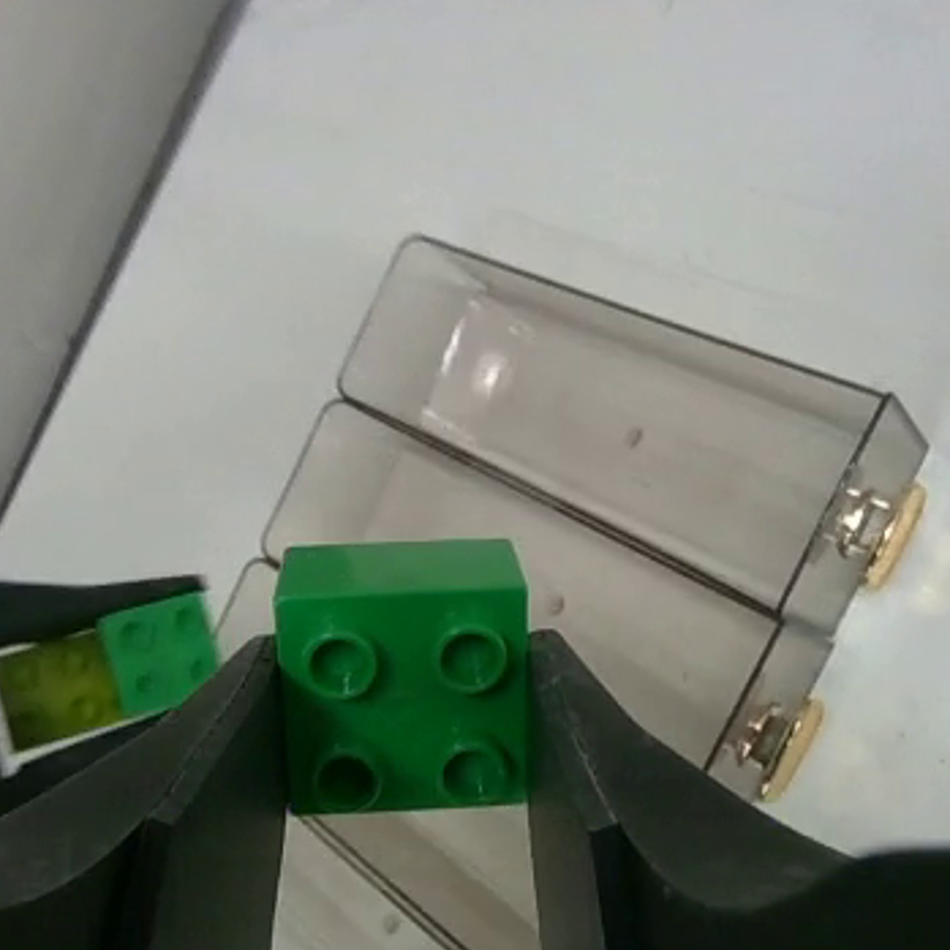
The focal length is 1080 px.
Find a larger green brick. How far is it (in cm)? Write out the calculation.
Location: (398, 638)
Edges: (399, 546), (407, 810)
Size in pixels = sqrt((407 - 399)**2 + (810 - 546)**2) = 264 px
Real size ~ 3.4 cm
Distance from the camera = focal length * real size / size in pixels = 1080 * 3.4 / 264 = 13.9 cm
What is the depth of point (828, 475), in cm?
40.1
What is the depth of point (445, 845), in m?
0.460
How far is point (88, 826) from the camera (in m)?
0.083
